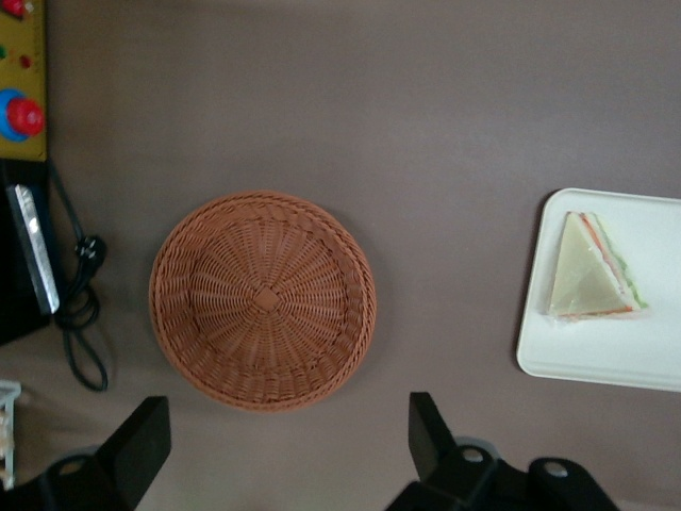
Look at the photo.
Q: What's the depth to the spot at pixel (159, 65)? Answer in m.
A: 0.532 m.
Q: What depth would a depth sensor at the camera report for the spot at pixel (73, 494)? Answer in m.
A: 0.089 m.
Q: Estimate, in the real 3D scene, the distance from the spot at pixel (328, 348) to the spot at pixel (73, 494). Answer in m.
A: 0.489 m.
Q: How far away does the spot at pixel (368, 84) sit from the point where this was shot? Answer in m.
A: 0.530 m.
